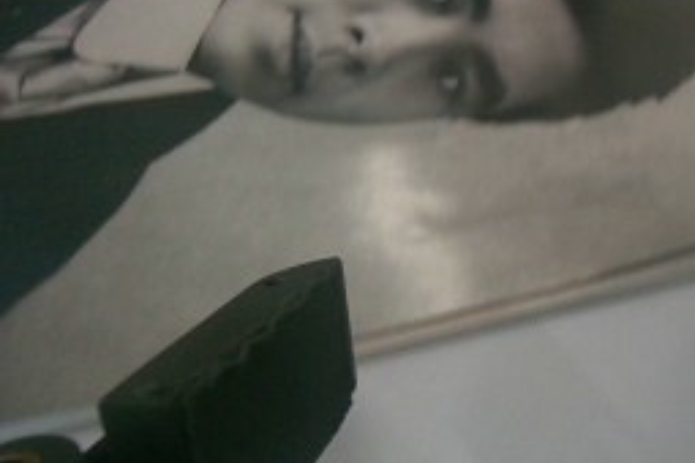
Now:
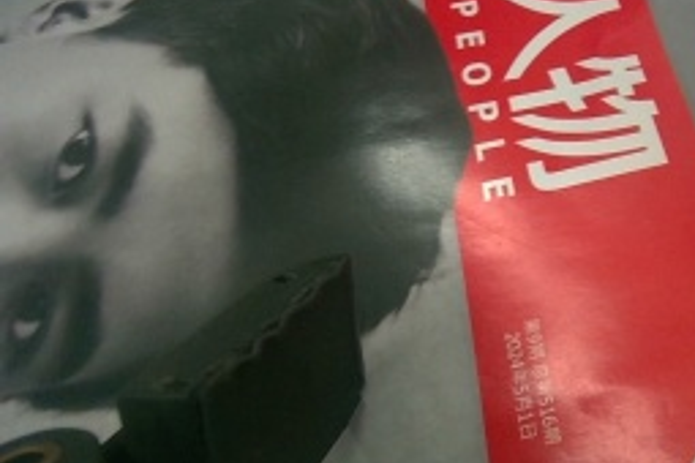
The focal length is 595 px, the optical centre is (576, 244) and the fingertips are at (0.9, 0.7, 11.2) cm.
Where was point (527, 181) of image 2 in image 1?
out of view
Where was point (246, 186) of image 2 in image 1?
[573, 3]
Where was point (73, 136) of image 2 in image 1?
out of view
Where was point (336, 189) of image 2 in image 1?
[632, 7]
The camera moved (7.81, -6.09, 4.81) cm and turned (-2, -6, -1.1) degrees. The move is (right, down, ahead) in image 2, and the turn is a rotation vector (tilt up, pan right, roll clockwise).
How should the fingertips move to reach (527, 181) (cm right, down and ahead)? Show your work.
Match in image 1: out of view, so can't triangulate
Depth: about 11.9 cm
Right of the camera = (x - centre x) * depth / focal length = (527 - 576) * 11.9 / 595 = -1.0 cm
Down from the camera = (y - centre y) * depth / focal length = (181 - 244) * 11.9 / 595 = -1.3 cm
From the fingertips = (right, down, depth) - fingertips = (-1.0, -1.3, 11.9) - (0.9, 0.7, 11.2) = (-1.9, -2.0, 0.7) cm
Would closing now pinch that exact spot? maybe
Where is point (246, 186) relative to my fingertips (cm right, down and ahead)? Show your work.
Match in image 1: (573, 3)
Lens distortion: small
With the camera's turn undone = (573, 3) rotated by (2, 6, 1.1) degrees = (641, -22)
Disparity in x = 641 - 246 = 395 px
Pixels from centre = 641 - 576 = 65 px
Depth = (focal length * move right - pixels from centre * move ahead) / disparity = (595 * 7.81 - 65 * 4.81) / 395 = (4646.95 - 312.65) / 395 = 4334.3 / 395 = 11.0 cm
Right of the camera = (x - centre x) * depth / focal length = (246 - 576) * 11.0 / 595 = -6.1 cm
Down from the camera = (y - centre y) * depth / focal length = (186 - 244) * 11.0 / 595 = -1.1 cm
From the fingertips = (right, down, depth) - fingertips = (-6.1, -1.1, 11.0) - (0.9, 0.7, 11.2) = (-7.0, -1.8, -0.2) cm
Would closing now pinch that exact spot? no
